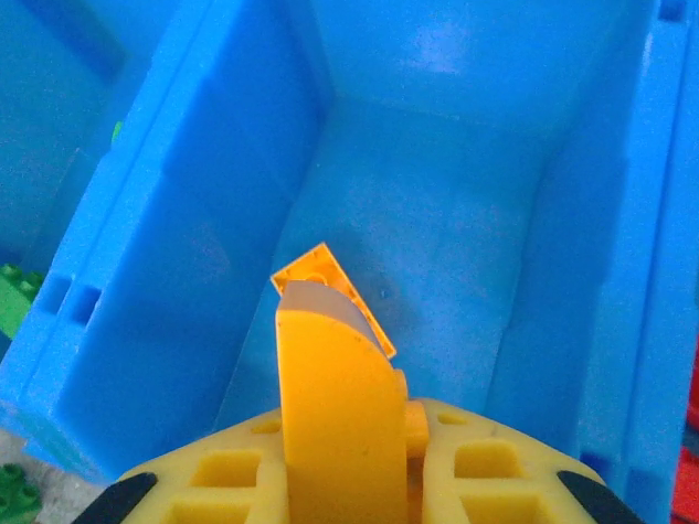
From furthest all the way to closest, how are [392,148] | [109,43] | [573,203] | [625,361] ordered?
[109,43], [392,148], [573,203], [625,361]

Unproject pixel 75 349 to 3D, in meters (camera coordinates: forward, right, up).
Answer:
(0.123, -0.079, -0.025)

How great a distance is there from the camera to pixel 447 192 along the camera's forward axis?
0.236m

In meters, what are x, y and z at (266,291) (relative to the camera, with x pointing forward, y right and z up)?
(0.233, -0.045, -0.016)

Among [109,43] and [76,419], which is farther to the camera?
[109,43]

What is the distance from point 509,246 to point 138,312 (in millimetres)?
175

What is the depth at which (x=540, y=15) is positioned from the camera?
0.543 feet

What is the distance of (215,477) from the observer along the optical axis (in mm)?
71

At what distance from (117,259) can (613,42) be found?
18.8cm

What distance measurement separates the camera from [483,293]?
8.60 inches

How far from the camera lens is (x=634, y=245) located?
109 mm

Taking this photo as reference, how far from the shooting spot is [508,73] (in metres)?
0.198

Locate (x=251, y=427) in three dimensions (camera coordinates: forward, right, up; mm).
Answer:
(79, -18, -30)

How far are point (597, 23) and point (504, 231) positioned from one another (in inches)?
3.91

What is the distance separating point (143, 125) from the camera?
0.461 ft

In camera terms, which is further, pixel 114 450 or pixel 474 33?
pixel 474 33

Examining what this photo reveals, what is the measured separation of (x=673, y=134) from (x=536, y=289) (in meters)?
0.079

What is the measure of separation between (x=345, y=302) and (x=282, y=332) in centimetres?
1.3

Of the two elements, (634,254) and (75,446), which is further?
(75,446)

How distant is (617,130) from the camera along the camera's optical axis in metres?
0.130

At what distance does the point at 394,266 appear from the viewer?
229 millimetres

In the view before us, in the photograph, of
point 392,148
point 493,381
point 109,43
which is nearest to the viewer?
point 493,381

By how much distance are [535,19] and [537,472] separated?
6.74 inches
